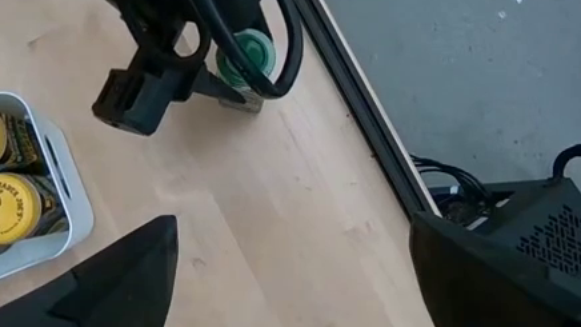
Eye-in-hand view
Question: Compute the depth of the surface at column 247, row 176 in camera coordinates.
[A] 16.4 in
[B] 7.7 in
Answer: [A] 16.4 in

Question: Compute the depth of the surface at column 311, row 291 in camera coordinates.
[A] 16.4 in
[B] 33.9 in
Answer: [A] 16.4 in

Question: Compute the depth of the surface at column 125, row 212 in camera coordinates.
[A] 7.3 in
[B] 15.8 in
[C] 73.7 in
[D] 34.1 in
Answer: [B] 15.8 in

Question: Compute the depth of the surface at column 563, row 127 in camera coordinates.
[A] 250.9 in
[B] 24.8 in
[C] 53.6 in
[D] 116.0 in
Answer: [C] 53.6 in

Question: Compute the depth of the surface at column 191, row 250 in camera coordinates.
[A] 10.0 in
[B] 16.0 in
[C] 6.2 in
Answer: [B] 16.0 in

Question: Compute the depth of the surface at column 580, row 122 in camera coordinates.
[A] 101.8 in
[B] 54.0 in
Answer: [B] 54.0 in

